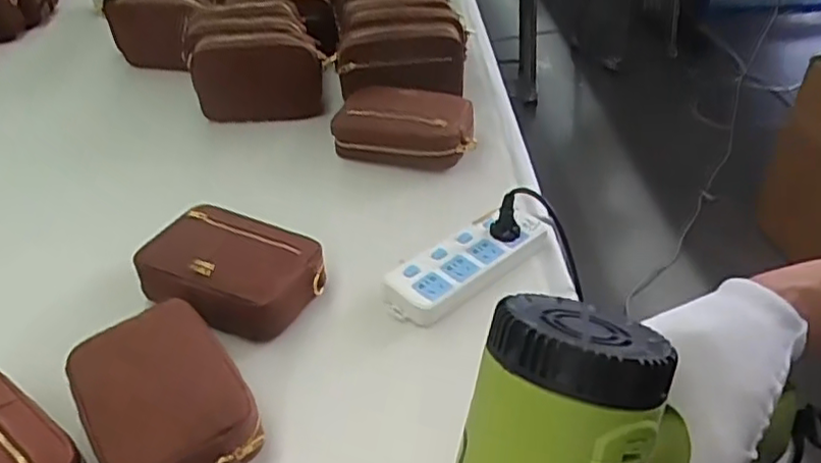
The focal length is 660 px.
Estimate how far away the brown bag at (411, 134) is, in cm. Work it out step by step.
Endpoints: (331, 120), (474, 139)
Real size: about 20.1 cm
Apparent size = sqrt((474 - 331)^2 + (139 - 120)^2) = 144 px
Depth = focal length * real size / apparent size = 660 * 20.1 / 144 = 92.1 cm
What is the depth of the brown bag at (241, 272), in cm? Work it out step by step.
Endpoints: (145, 243), (312, 300)
Real size: about 19.2 cm
Apparent size = sqrt((312 - 145)^2 + (300 - 243)^2) = 176 px
Depth = focal length * real size / apparent size = 660 * 19.2 / 176 = 72.0 cm
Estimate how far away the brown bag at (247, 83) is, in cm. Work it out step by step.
Endpoints: (190, 77), (323, 73)
Real size: about 19.2 cm
Apparent size = sqrt((323 - 190)^2 + (77 - 73)^2) = 133 px
Depth = focal length * real size / apparent size = 660 * 19.2 / 133 = 95.3 cm
